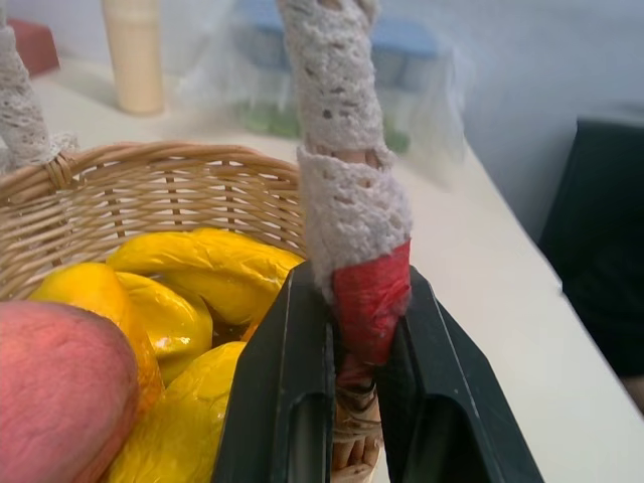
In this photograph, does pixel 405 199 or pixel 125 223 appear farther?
pixel 125 223

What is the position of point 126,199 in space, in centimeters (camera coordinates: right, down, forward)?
(-11.2, -2.5, 23.4)

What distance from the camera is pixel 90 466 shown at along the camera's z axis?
0.360ft

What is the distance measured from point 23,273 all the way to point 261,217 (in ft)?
0.430

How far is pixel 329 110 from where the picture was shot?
0.060m

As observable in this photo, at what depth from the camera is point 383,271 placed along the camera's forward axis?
0.062 m

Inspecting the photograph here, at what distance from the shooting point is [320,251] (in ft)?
0.207

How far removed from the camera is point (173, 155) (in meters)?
0.220

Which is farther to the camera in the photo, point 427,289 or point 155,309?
point 155,309

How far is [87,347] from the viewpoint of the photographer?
119mm

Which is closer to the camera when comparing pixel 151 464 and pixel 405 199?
pixel 405 199

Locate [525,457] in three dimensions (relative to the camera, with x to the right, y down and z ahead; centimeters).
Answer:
(2.9, 3.0, 5.4)

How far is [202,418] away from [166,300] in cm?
8.4

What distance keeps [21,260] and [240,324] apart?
120mm

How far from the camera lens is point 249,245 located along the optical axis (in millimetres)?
213

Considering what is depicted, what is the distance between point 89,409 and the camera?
109 mm

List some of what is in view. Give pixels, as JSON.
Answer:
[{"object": "red tape band", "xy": [371, 303]}]

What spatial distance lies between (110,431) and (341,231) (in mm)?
103
